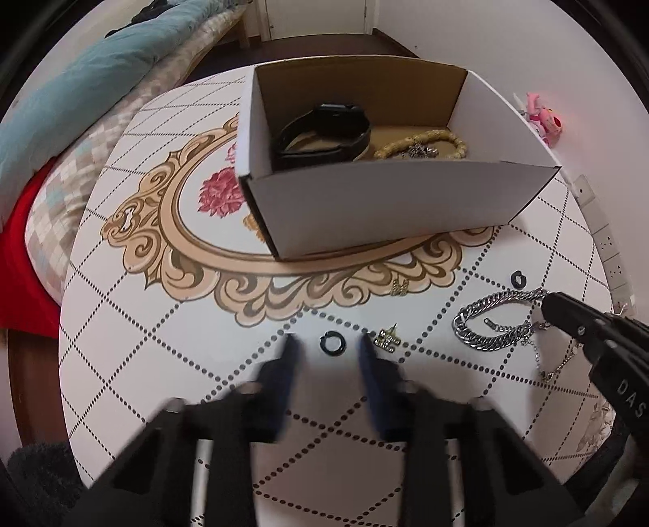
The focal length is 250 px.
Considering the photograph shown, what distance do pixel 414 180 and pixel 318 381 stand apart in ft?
0.350

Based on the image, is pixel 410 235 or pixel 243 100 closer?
pixel 243 100

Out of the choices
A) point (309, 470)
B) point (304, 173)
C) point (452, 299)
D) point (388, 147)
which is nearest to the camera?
point (304, 173)

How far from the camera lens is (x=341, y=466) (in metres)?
0.103

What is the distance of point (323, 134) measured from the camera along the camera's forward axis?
176 mm

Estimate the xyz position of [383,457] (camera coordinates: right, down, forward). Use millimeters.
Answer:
(30, 98, 105)

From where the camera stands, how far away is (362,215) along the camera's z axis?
11.6 cm

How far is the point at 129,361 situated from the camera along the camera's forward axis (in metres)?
0.120

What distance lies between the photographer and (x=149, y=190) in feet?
0.553

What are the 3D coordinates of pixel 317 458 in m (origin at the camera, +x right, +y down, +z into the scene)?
(-0.005, 0.097, 0.105)

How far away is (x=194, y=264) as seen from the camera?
0.144 metres

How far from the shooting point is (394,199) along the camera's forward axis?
108 mm

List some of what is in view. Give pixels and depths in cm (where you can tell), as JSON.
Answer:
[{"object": "black watch", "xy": [325, 134], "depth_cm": 17.5}, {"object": "beaded bracelet", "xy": [424, 139]}, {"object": "gold charm", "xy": [387, 339], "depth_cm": 12.8}, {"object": "gold earring", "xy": [399, 287], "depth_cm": 13.8}, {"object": "open cardboard box", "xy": [389, 203], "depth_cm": 11.0}, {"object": "small black ring", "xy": [332, 343]}]

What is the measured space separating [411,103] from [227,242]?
18.4cm

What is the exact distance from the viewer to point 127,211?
162 millimetres

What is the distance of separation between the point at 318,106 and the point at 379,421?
0.191 m
